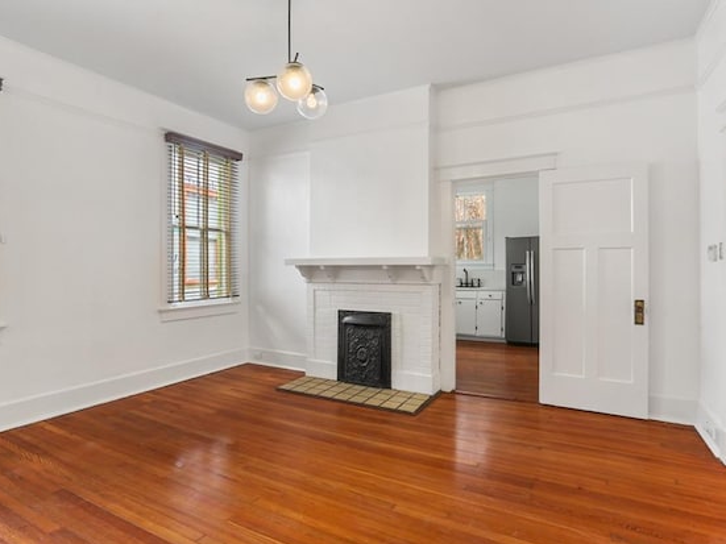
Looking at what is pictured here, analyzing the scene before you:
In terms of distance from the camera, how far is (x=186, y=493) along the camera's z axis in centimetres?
238

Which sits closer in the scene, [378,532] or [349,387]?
[378,532]

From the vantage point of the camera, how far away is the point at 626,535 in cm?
202

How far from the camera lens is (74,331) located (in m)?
3.77

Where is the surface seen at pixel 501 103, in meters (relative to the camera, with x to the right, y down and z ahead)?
(1.34, -1.64, 4.09)

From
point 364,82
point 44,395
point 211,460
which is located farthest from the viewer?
point 364,82

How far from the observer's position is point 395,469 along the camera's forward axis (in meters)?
2.67

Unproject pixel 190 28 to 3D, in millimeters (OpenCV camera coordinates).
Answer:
(-1322, -1867, 3187)

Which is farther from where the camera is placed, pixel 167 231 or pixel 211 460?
pixel 167 231

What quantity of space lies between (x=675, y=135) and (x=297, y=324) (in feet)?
14.0

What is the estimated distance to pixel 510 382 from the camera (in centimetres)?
468

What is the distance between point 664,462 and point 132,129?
17.4ft

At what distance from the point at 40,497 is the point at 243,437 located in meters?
1.23

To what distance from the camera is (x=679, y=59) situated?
3.42 metres

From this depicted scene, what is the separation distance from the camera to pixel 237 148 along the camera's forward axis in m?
5.50

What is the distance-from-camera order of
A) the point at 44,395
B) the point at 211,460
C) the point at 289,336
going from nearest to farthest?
the point at 211,460 < the point at 44,395 < the point at 289,336

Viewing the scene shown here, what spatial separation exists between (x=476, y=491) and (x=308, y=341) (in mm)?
2869

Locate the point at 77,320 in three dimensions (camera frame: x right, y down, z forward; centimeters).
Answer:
(-260, 44, 379)

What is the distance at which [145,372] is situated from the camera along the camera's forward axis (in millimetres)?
4352

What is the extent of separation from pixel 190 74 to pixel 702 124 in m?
4.39

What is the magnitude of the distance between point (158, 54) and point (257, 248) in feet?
8.52

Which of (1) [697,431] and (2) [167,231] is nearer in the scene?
(1) [697,431]

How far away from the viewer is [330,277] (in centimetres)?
478
